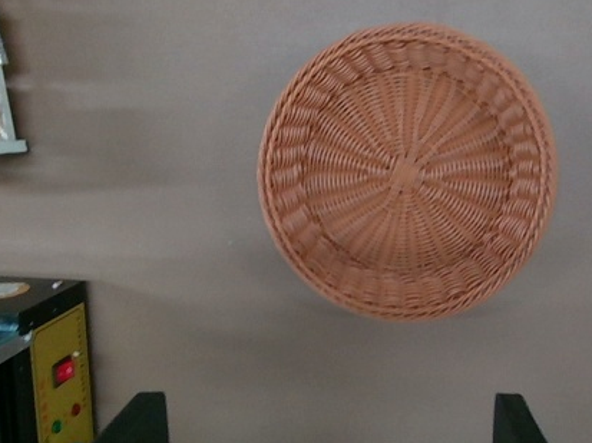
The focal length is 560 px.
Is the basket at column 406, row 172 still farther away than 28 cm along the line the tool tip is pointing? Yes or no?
yes
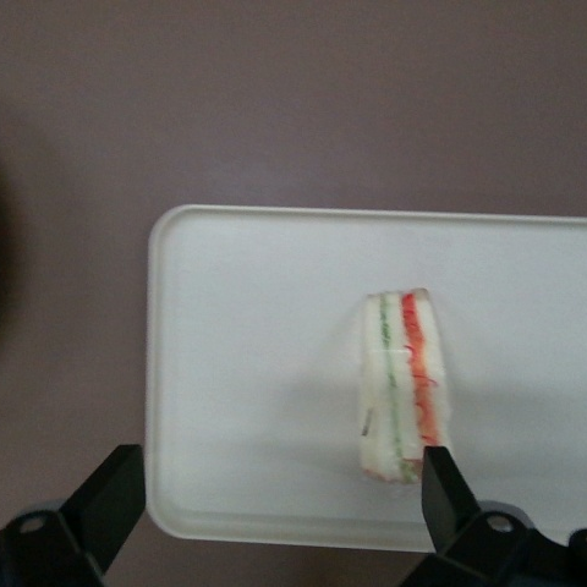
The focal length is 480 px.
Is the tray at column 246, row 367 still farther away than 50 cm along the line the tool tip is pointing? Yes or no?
no
